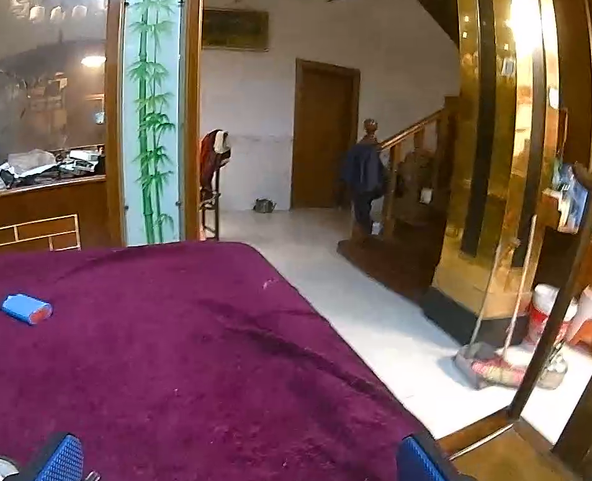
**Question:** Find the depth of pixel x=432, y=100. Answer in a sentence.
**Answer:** From the viewpoint of this photo, pixel x=432, y=100 is 4.84 m away.

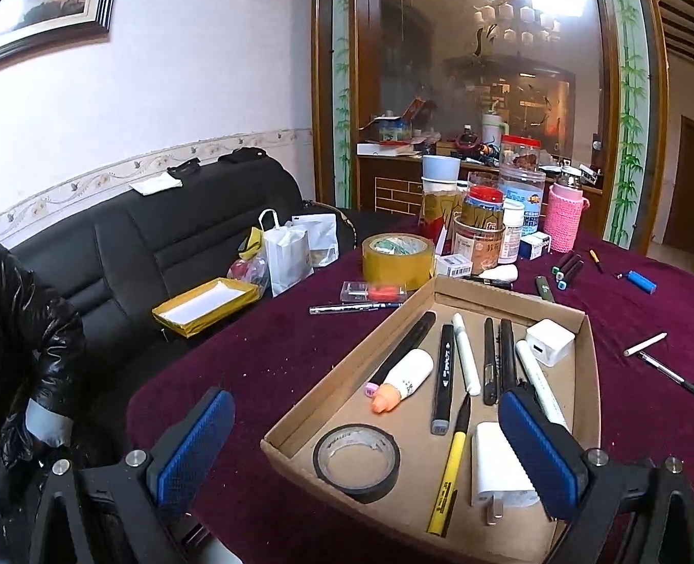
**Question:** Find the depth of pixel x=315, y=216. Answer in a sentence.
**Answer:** From the viewpoint of this photo, pixel x=315, y=216 is 1.20 m away.

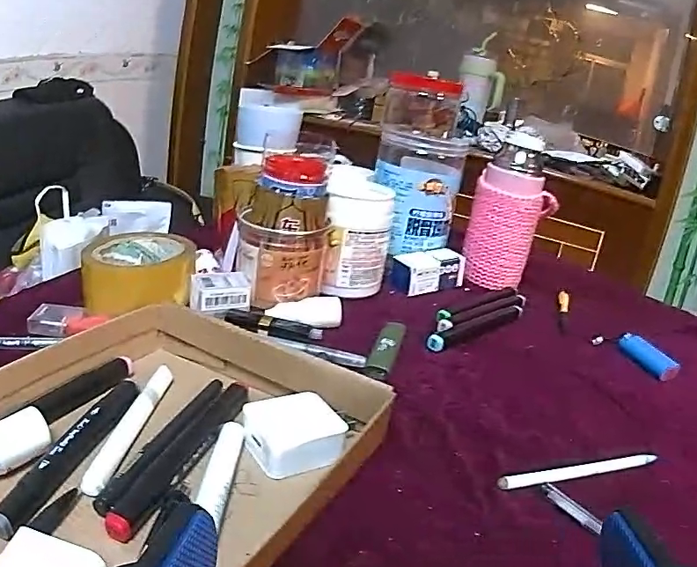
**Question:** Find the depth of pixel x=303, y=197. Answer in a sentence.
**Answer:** From the viewpoint of this photo, pixel x=303, y=197 is 0.45 m away.

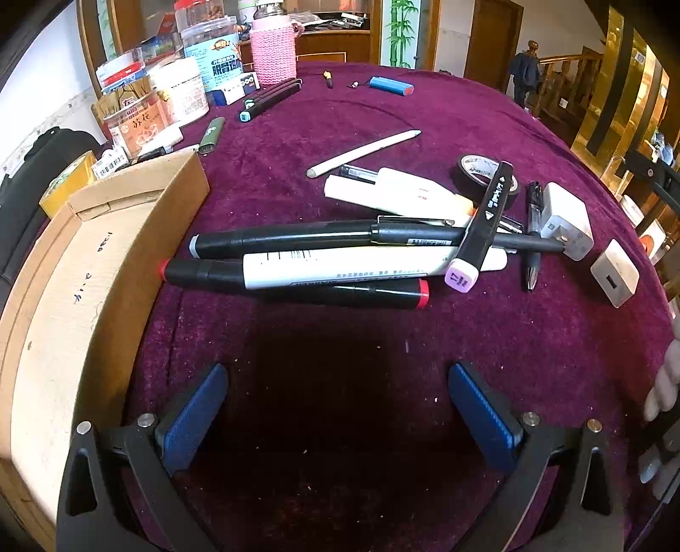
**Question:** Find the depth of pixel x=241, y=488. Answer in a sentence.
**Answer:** From the viewpoint of this photo, pixel x=241, y=488 is 0.08 m away.

